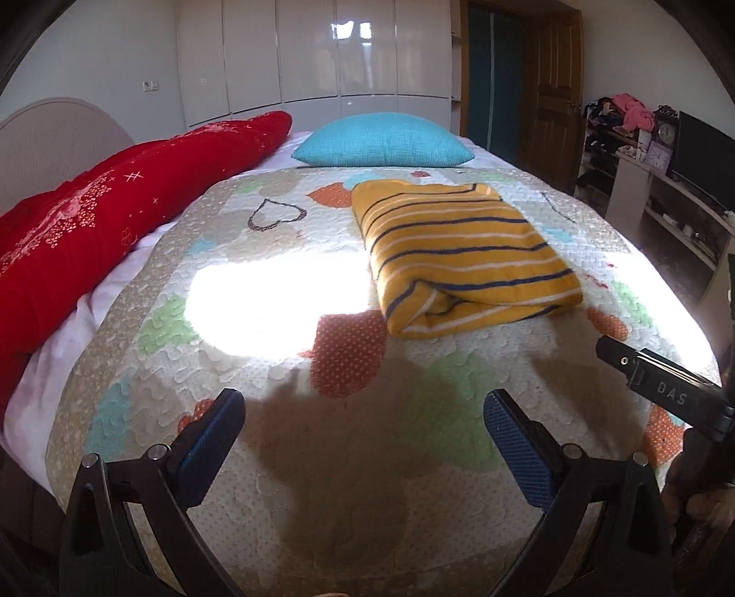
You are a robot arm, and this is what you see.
From the camera's point of view, how much farther is the teal pillow at column 386, row 139 than the yellow garment at column 459, row 256?
[A] 33 cm
[B] 16 cm
[A]
What distance is the patterned quilt at column 275, row 367 from the camera at?
[A] 10 cm
[B] 21 cm
[C] 43 cm
[D] 5 cm
[B]
What distance separates the surface at column 516, row 335 from the camera?
[A] 15 cm
[B] 53 cm
[C] 34 cm
[D] 22 cm
[D]
What depth does the camera see the surface at column 512, row 115 at?
[A] 355 cm
[B] 235 cm
[B]
Would you say the surface at column 174, row 226 lies more than 70 cm from where the camera is?
[A] No
[B] Yes
[A]
Could you check if the surface at column 318, row 494 is closer to the camera than 6 cm?
[A] No
[B] Yes
[A]
